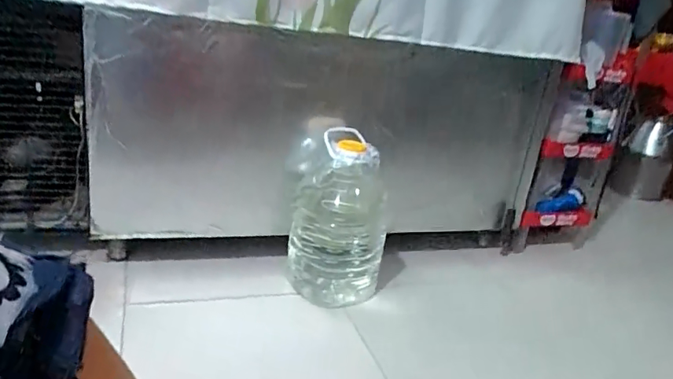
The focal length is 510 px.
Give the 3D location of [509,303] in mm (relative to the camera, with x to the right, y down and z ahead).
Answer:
(671, 440, 1966)

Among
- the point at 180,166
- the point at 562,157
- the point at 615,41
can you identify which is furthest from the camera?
the point at 562,157

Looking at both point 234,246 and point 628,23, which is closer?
point 234,246

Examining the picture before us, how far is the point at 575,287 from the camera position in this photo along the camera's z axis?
1977 millimetres

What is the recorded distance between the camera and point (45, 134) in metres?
1.395

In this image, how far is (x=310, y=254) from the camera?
1.581 m

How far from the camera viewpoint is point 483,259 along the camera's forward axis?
210.7 centimetres

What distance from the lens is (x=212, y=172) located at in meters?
1.582

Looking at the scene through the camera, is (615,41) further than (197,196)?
Yes

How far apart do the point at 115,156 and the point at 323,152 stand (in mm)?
620

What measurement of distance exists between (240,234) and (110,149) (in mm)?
464

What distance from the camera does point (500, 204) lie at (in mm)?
2045

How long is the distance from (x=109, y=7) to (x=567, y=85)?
58.36 inches

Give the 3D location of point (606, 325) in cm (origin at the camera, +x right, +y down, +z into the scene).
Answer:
(102.8, 51.9, 193.4)

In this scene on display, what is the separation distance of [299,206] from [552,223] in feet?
3.832

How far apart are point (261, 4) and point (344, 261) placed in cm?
77.3

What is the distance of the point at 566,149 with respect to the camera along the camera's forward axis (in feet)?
6.509

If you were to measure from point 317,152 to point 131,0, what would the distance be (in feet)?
2.076

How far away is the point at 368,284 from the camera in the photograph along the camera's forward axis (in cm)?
155.3

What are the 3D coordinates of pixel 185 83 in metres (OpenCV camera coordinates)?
(-0.432, -0.303, 1.457)

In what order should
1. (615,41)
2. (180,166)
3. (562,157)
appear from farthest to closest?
(562,157) → (615,41) → (180,166)

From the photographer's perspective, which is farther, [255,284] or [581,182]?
[581,182]

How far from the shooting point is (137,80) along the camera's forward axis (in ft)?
4.724
